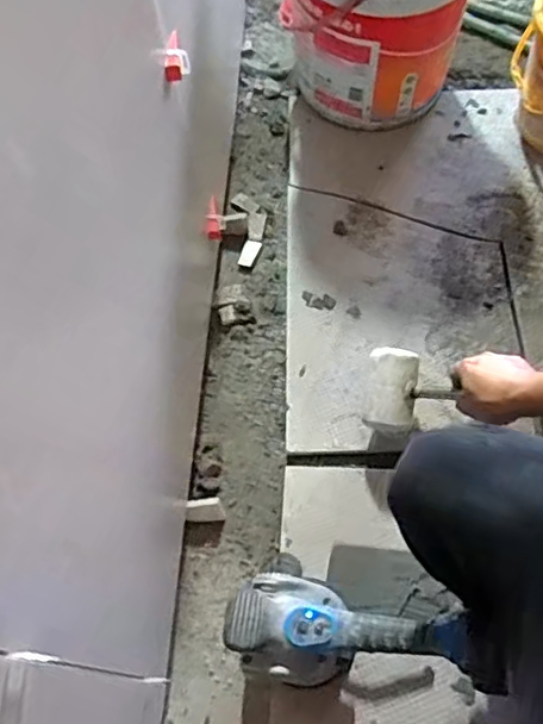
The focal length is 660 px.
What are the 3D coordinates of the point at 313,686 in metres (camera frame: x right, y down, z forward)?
(0.050, 0.366, 0.773)

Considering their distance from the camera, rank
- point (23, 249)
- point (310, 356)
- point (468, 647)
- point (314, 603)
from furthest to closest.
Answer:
point (310, 356)
point (23, 249)
point (314, 603)
point (468, 647)

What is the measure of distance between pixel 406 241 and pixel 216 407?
0.408 metres

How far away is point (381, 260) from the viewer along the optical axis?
3.397 feet

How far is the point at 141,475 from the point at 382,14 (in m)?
0.726

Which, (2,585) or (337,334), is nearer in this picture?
(2,585)

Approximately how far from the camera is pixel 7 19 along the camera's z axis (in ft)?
2.237

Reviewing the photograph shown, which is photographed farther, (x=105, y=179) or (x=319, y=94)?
(x=319, y=94)

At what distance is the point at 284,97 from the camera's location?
1224 millimetres

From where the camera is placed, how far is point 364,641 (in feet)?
2.283

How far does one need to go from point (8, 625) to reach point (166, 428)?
11.25 inches

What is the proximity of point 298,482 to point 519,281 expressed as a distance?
468mm

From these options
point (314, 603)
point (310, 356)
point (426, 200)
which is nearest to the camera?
point (314, 603)

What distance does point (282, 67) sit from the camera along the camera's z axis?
1241mm

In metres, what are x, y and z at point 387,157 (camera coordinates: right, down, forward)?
(0.204, -0.358, 1.132)

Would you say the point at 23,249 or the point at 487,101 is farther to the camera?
the point at 487,101

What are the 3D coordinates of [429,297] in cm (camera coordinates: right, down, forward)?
(24.2, -10.0, 99.5)

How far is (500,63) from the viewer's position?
1.217 meters

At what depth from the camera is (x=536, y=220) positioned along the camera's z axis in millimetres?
1060

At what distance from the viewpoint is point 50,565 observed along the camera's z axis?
0.822 metres

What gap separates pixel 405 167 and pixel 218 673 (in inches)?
31.98

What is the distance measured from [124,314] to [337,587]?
0.444 meters

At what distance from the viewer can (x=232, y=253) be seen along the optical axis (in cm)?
107.7
